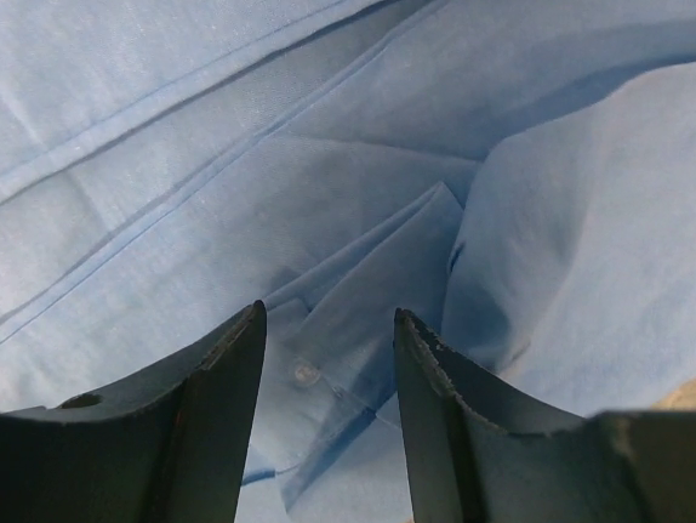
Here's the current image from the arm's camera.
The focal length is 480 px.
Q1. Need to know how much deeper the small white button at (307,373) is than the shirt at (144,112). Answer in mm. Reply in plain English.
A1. Something like 37 mm.

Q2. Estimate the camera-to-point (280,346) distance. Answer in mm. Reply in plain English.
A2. Depth: 158 mm.

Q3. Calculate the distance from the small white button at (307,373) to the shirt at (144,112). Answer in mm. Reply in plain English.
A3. Just about 95 mm.

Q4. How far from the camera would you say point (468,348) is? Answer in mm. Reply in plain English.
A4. Close to 156 mm.

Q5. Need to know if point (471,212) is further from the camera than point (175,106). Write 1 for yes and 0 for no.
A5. 1

